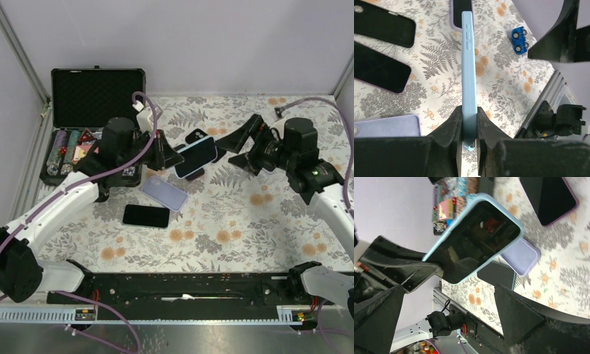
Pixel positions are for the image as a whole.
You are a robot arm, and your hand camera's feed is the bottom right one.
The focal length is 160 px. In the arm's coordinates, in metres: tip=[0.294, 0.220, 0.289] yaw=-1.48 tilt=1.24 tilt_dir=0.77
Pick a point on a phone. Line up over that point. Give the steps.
Phone: at (479, 237)
Where the gripper would land: (585, 273)
Offset right in the picture ≈ -0.028 m
Offset up in the picture ≈ 0.053 m
Picture right, in the arm's axes = (cos(yaw), sin(yaw)) = (cos(-1.48), sin(-1.48)) = (0.091, -0.996)
Picture up, in the arm's axes = (-sin(yaw), cos(yaw)) = (0.996, 0.091)
Move = offset right × picture right + offset up × picture up = -0.028 × (0.091, -0.996) + 0.053 × (0.996, 0.091) = (0.050, 0.033) m
Goal = tip + move = (0.294, 0.220) + (0.050, 0.033) = (0.344, 0.253) m
Length of the move = √(0.050² + 0.033²) = 0.060 m
Lined up to begin with (within 0.02 m)? 0.060 ≥ 0.02, so no
